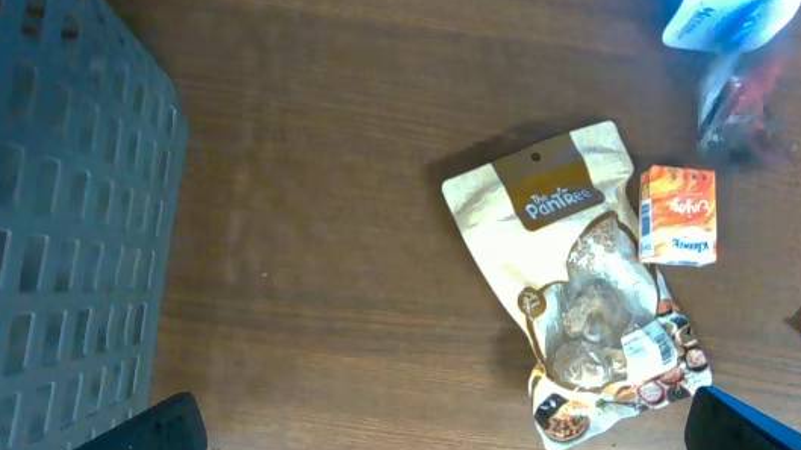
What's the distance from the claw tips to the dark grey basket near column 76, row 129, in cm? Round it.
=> 27
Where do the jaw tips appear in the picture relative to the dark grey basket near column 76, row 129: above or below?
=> below
